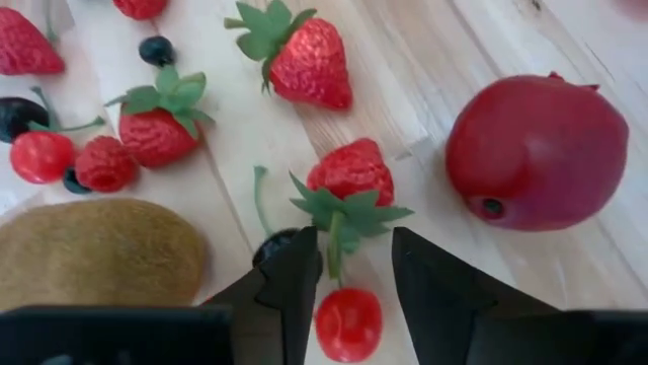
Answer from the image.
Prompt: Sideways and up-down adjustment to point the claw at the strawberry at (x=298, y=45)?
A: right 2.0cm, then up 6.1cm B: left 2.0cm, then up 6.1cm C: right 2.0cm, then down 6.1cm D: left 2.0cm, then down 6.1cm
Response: B

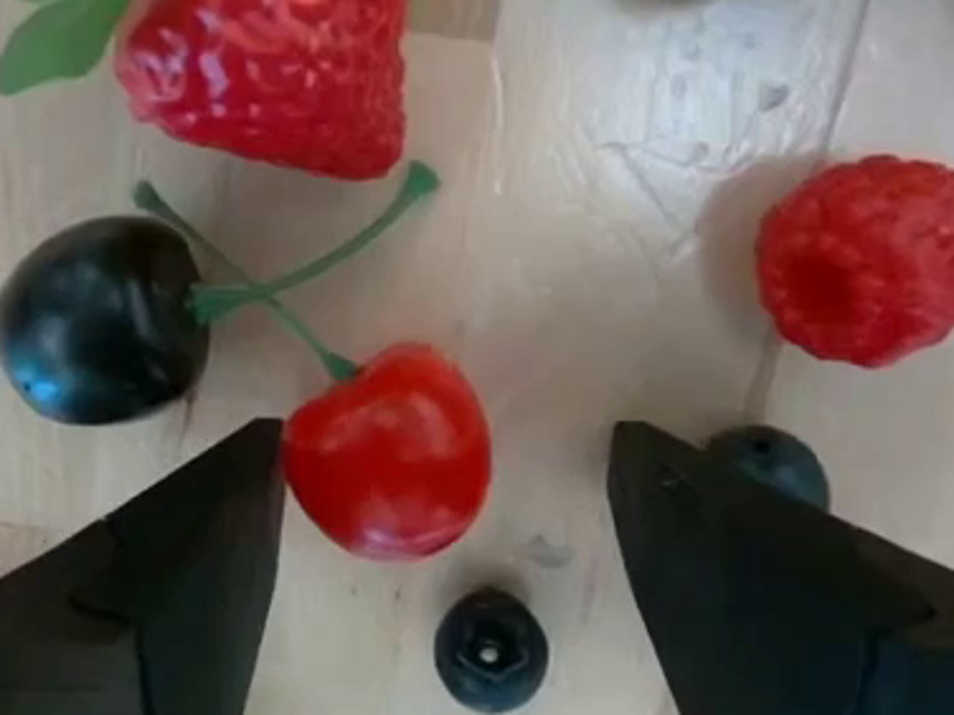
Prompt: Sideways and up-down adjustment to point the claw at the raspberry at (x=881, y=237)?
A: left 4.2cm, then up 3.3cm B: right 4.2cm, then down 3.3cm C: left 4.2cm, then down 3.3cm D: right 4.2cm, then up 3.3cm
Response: D

